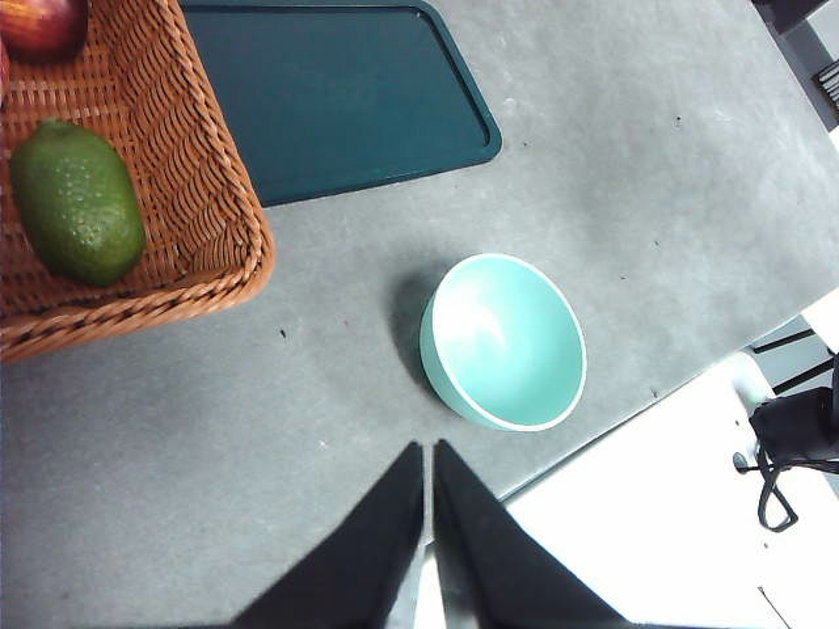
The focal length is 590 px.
Once the photo is flipped left to right, which side of the frame holds the dark green avocado, left or right?
=> right
From the middle of the image, which direction, left or right, should a sideways sweep go so that it meets the dark green avocado on its way to the border?
=> left
